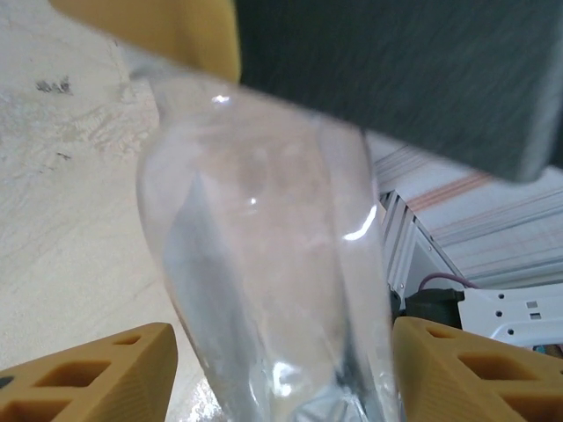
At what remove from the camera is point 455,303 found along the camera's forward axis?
14.90 inches

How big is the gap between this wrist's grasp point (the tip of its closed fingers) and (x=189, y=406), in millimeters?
264

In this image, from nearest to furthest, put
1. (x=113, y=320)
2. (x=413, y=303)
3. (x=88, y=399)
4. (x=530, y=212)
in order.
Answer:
(x=88, y=399) < (x=113, y=320) < (x=413, y=303) < (x=530, y=212)

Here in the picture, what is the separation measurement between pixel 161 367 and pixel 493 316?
37.7 centimetres

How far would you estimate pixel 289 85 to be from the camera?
0.03 metres

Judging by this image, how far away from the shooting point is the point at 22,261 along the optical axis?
26.2cm

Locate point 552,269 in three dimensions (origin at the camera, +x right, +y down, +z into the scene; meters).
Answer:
(0.520, 0.115, 0.642)

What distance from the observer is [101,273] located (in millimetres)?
295

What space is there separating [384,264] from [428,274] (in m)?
0.12

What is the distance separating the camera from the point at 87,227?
0.30m

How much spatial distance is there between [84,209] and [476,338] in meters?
0.32

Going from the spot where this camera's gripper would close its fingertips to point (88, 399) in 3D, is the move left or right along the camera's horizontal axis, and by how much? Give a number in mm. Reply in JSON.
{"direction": "left", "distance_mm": 33}

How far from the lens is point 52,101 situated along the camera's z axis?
12.60 inches

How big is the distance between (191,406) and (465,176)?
568mm

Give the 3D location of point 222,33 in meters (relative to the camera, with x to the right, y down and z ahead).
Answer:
(-0.005, -0.016, 0.031)

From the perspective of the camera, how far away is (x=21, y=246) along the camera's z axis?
0.870 feet

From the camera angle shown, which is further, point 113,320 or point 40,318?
point 113,320

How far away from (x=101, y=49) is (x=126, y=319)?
0.29 meters

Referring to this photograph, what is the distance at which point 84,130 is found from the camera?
1.082 feet

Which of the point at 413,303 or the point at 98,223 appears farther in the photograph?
the point at 413,303

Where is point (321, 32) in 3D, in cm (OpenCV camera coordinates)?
(0.4, -1.6, 3.1)

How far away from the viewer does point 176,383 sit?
30.3cm

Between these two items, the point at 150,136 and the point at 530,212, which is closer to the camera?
the point at 150,136

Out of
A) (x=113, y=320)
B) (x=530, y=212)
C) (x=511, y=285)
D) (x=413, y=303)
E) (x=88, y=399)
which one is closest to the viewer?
(x=88, y=399)

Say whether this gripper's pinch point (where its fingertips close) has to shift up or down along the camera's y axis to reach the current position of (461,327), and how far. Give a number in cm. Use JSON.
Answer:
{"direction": "down", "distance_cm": 9.4}

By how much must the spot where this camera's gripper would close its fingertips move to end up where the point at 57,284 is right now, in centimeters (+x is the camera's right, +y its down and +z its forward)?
(-17.7, 2.6, 17.8)
